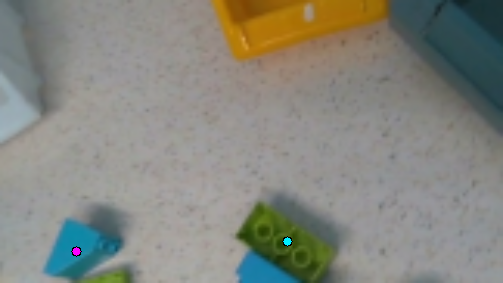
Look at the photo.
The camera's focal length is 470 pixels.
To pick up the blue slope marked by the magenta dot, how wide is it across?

Looks like 41 millimetres.

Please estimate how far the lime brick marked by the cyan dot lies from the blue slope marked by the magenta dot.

roughly 167 millimetres

